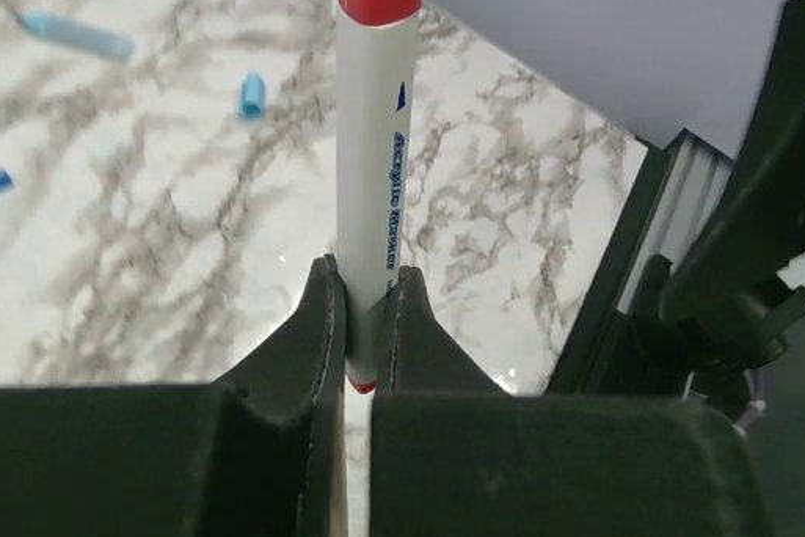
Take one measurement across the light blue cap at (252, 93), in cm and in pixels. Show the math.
Actual size ≈ 4.2 cm
Edge pixels: (252, 74), (252, 118)
Size in the image = 118 - 74 = 44 px
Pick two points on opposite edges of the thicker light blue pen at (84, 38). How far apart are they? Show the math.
Actual size ≈ 10.5 cm
Edge pixels: (18, 19), (133, 52)
Size in the image = √((133 - 18)² + (52 - 19)²) = 120 px
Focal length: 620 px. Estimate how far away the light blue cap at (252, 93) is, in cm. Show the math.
Depth = focal length × actual size / size in the image = 620 × 4.2 / 44 = 59.2 cm
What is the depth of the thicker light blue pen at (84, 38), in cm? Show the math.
Depth = focal length × actual size / size in the image = 620 × 10.5 / 120 = 54.2 cm
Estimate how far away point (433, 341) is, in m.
0.094
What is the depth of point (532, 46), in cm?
78.4
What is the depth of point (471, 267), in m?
0.562
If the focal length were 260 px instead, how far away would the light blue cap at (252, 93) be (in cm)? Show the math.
Depth = focal length × actual size / size in the image = 260 × 4.2 / 44 = 24.8 cm
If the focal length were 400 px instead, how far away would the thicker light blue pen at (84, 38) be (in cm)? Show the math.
Depth = focal length × actual size / size in the image = 400 × 10.5 / 120 = 35.0 cm
